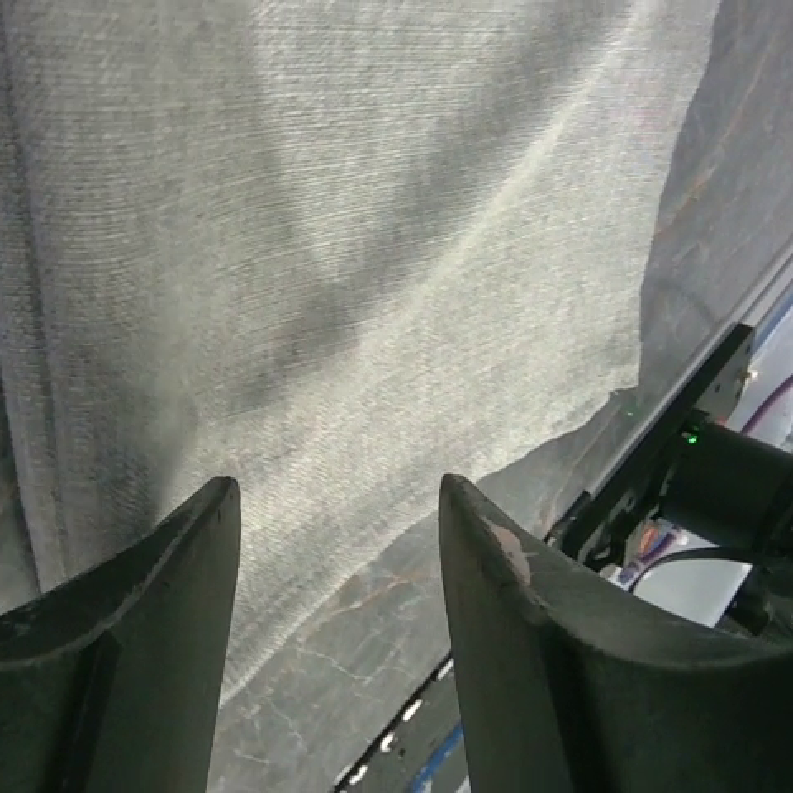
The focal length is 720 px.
from the fingertips, is the cloth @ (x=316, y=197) under 4.4 cm away -> no
